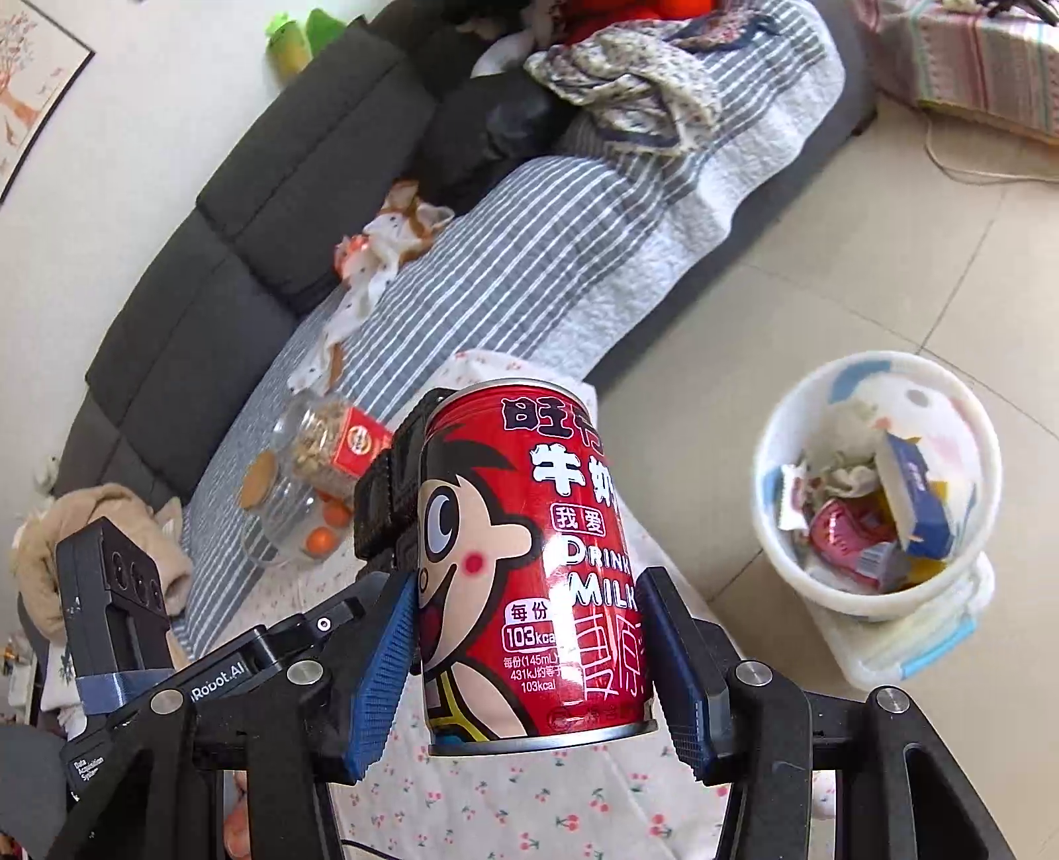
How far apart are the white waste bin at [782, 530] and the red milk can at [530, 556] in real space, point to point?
~27.0 centimetres

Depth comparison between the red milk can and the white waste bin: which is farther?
the white waste bin

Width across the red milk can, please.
~4.7 centimetres

